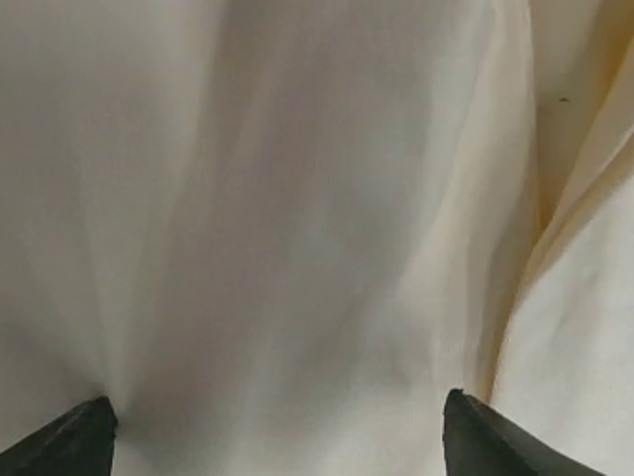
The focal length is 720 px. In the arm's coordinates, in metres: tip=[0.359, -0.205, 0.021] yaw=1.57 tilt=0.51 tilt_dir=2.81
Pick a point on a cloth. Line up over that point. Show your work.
Cloth: pixel (270, 165)
Where the gripper would land: (274, 416)
Error right in the picture: about -0.001 m
Error up in the picture: about 0.052 m
Picture right, in the arm's axes = (cos(yaw), sin(yaw)) = (cos(1.57), sin(1.57)) = (0.001, 1.000)
Picture up, in the arm's axes = (-sin(yaw), cos(yaw)) = (-1.000, 0.001)
Move = error right * picture right + error up * picture up = -0.001 * (0.001, 1.000) + 0.052 * (-1.000, 0.001) = (-0.052, -0.001) m
Goal = tip + move = (0.359, -0.205) + (-0.052, -0.001) = (0.307, -0.206) m
Distance to move = sqrt((-0.052)^2 + (-0.001)^2) = 0.052 m
Lined up before the move (within 0.02 m)? 0.052 >= 0.02, so no
